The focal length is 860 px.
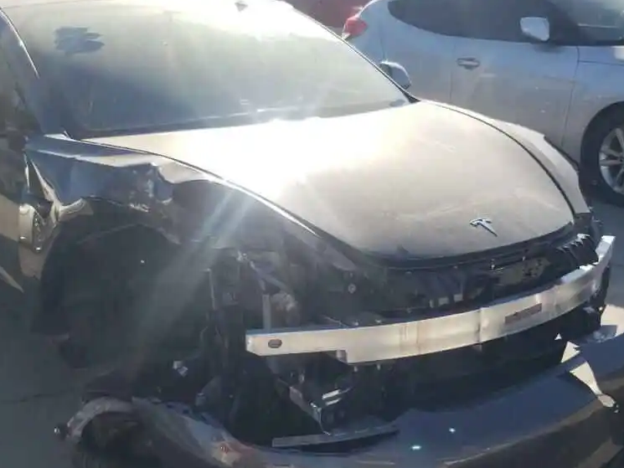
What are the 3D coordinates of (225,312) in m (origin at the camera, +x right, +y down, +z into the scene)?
(-0.23, 0.21, 2.30)

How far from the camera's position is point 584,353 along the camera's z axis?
8.32 feet

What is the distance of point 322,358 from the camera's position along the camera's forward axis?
2.26 meters

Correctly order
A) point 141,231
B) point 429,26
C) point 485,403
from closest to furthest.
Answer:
1. point 485,403
2. point 141,231
3. point 429,26

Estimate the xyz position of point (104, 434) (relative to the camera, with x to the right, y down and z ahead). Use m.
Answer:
(-0.65, 0.62, 2.64)

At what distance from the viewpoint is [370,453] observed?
2.11m

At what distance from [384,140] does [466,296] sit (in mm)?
983

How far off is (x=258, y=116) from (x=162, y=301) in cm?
102

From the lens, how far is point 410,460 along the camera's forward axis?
211cm

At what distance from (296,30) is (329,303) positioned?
2.18 m

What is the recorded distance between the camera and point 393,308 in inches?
89.6

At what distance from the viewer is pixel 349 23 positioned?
810 centimetres

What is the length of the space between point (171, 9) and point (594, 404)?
251 centimetres

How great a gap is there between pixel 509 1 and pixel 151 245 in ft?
17.0

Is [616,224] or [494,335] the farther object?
[616,224]

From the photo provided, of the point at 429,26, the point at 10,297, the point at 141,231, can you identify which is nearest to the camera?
the point at 141,231

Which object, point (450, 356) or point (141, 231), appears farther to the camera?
point (141, 231)

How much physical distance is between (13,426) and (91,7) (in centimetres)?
180

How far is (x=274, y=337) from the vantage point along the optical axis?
220 cm

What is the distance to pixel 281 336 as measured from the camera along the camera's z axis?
2198 mm

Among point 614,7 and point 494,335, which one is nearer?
point 494,335

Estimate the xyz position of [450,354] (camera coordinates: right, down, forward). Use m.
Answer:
(0.39, 0.34, 2.38)

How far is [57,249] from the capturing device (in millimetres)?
2903
